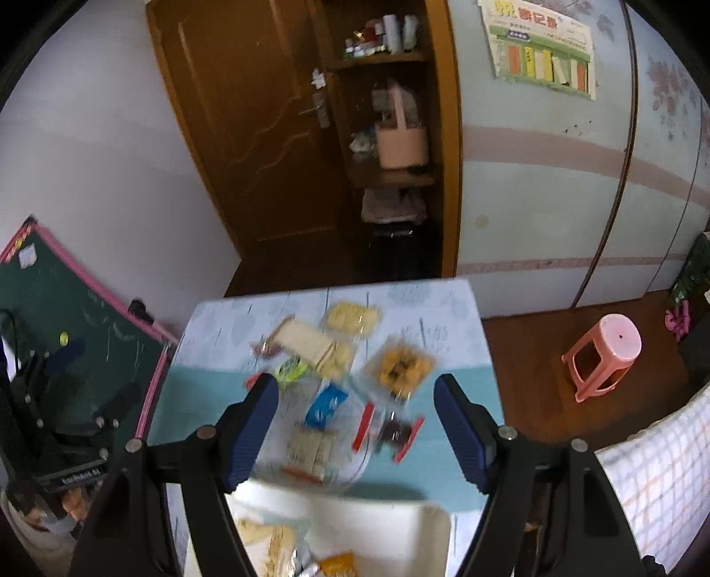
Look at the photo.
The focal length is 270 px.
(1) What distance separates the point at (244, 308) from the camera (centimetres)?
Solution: Approx. 59.3 cm.
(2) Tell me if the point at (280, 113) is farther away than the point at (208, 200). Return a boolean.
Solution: False
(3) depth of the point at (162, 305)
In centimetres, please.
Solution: Approx. 106.4 cm.
